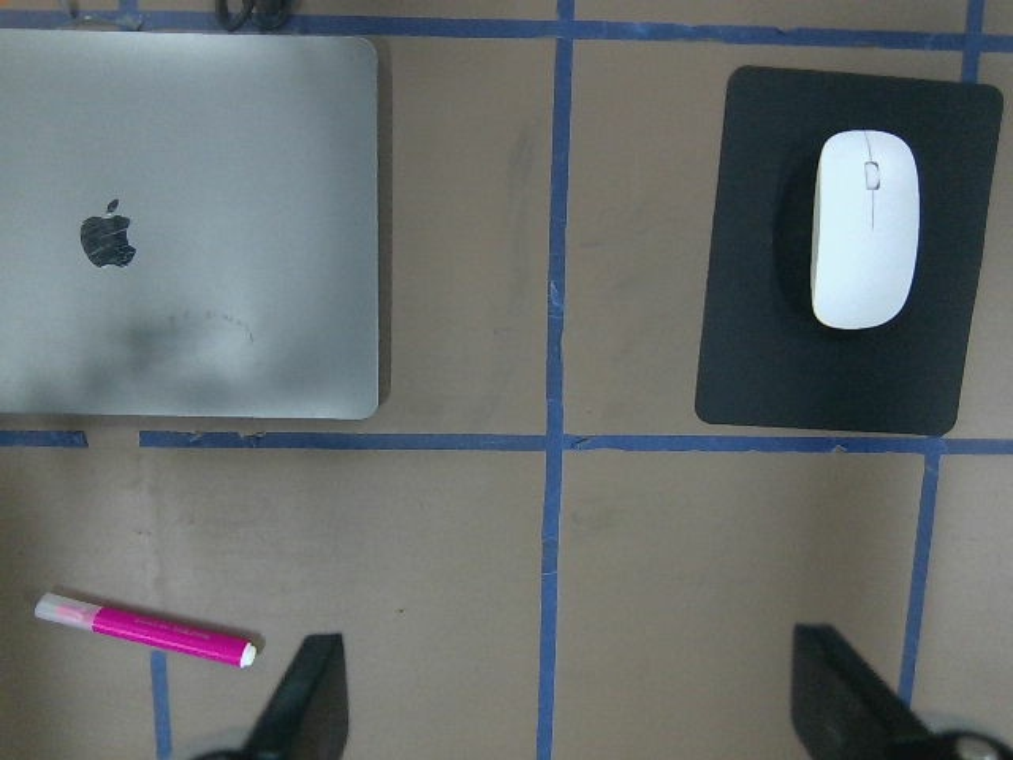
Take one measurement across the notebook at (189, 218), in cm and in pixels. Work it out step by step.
Real span ≈ 21.4 cm
Endpoints: (189, 34), (189, 415)
Apparent span = 415 − 34 = 381 px
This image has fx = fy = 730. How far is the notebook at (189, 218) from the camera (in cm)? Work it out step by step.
Depth = focal length × real span / apparent span = 730 × 21.4 / 381 = 41.0 cm
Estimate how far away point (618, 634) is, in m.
0.470
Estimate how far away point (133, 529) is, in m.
0.449
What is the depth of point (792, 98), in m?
0.422
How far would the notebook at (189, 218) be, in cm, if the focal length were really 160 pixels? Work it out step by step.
Depth = focal length × real span / apparent span = 160 × 21.4 / 381 = 9.0 cm
